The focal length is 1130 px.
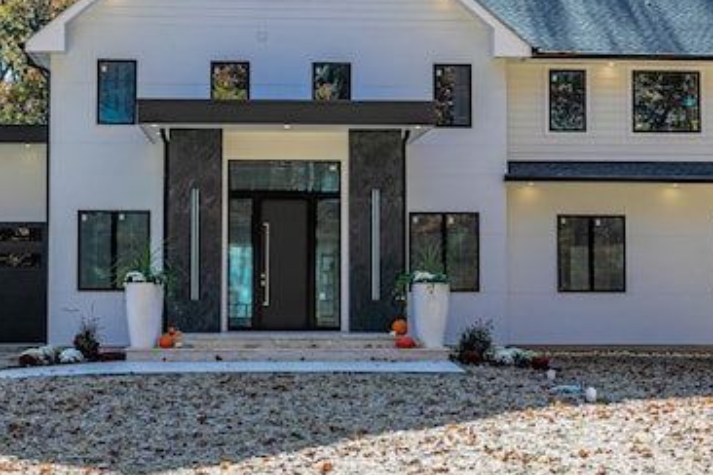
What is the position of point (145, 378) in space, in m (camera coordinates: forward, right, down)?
(14.08, -2.63, 1.76)

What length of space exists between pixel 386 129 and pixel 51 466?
31.3 feet

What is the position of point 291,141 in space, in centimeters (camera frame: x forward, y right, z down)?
(1835, -106, -157)

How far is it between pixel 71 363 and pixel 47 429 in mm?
5245

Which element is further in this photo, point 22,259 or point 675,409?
point 22,259

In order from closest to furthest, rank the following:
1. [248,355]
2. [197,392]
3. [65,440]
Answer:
[65,440] → [197,392] → [248,355]

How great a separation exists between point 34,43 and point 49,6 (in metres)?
13.4

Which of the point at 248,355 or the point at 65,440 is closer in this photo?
the point at 65,440

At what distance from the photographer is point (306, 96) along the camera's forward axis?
18806mm

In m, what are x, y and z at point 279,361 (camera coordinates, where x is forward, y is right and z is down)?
(16.22, -1.10, 1.77)

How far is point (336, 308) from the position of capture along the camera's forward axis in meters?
18.3

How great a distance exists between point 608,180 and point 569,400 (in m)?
6.89

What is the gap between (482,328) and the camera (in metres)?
18.7

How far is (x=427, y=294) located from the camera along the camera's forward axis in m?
16.9

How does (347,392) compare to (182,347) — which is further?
(182,347)

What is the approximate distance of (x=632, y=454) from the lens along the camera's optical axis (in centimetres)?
935

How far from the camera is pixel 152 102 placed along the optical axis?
16.8 meters

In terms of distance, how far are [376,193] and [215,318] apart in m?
3.18

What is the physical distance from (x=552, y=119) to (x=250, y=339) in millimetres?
7051

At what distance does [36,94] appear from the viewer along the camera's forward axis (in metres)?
32.5

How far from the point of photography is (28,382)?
13838 mm

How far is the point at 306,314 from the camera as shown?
721 inches

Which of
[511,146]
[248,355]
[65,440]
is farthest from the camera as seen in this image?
[511,146]
